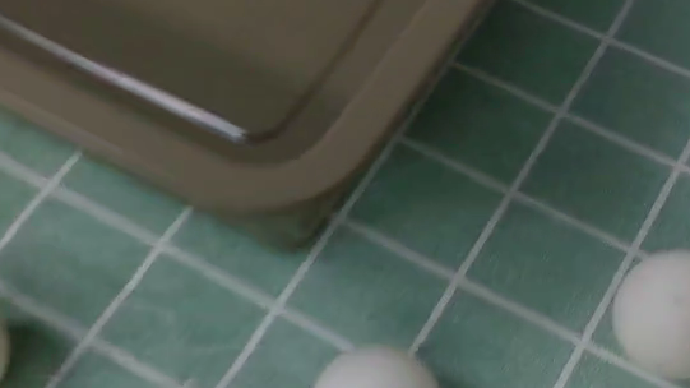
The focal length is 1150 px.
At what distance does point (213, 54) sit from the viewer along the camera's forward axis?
449 millimetres

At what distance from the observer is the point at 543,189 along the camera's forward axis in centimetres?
41.0

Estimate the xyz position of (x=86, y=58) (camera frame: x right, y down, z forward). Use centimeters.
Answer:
(-9.7, -5.1, 45.0)

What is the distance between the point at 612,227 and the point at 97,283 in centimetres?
17.8

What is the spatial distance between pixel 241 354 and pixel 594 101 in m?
0.16

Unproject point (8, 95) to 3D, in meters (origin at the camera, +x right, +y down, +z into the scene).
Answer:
(-0.092, -0.027, 0.330)

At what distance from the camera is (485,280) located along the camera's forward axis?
0.39 m

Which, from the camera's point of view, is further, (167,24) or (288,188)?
(167,24)

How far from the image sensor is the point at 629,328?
35.2cm

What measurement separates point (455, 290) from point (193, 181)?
11.5cm

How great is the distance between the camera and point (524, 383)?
36.9cm

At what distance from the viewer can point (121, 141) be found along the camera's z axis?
32.0 centimetres

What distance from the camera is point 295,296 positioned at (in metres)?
0.39

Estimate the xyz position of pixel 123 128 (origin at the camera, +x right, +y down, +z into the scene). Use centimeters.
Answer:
(-6.0, -1.8, 32.4)

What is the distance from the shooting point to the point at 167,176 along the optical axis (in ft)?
1.03

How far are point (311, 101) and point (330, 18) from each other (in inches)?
1.59

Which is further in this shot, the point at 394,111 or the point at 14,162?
the point at 14,162

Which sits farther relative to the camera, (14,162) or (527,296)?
(14,162)

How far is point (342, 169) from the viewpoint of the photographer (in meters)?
0.31

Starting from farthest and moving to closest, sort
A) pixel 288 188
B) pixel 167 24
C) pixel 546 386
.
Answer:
pixel 167 24
pixel 546 386
pixel 288 188

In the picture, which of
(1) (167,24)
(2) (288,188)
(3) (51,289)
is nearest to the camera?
(2) (288,188)

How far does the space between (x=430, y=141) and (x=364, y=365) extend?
11.5 centimetres

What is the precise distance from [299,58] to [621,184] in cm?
13.1
